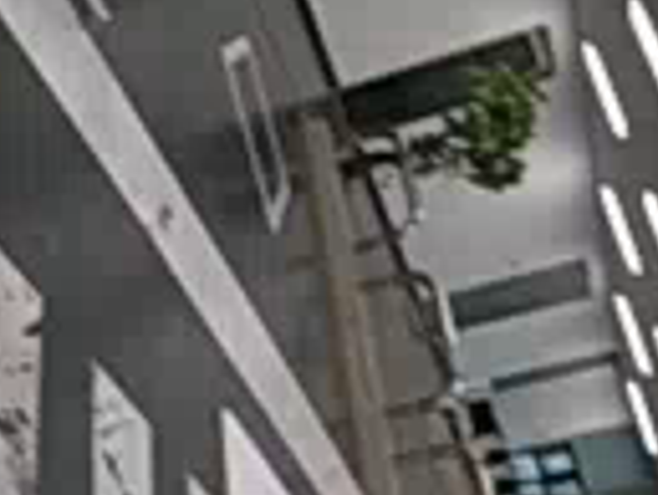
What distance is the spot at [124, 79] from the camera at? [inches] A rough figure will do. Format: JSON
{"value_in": 159}
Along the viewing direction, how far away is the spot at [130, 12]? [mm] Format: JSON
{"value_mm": 4377}
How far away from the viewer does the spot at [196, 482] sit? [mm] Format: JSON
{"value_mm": 3584}
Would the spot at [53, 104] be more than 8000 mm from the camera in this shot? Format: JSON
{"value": false}
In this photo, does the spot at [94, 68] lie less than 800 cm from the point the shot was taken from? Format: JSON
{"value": true}
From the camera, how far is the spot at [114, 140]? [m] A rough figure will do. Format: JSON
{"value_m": 3.70}
